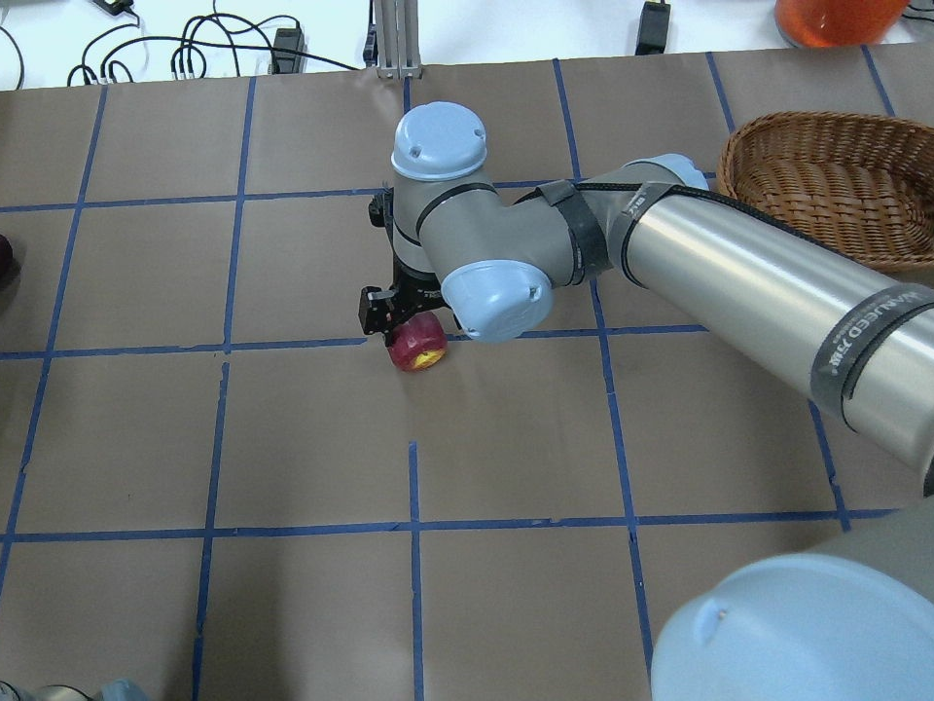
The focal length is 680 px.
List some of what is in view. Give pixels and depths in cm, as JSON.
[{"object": "black power adapter", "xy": [653, 30], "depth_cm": 115.6}, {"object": "aluminium frame post", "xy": [396, 21], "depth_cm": 97.4}]
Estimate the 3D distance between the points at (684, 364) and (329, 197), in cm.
53.4
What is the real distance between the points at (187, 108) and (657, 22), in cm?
80.3
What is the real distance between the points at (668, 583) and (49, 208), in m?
0.97
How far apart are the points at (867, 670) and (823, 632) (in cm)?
1.3
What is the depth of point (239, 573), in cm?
77.4
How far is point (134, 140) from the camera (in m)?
1.05
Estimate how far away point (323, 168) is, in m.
1.00
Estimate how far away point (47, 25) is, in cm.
129.2
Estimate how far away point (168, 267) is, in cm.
95.1
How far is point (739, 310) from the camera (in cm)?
40.0
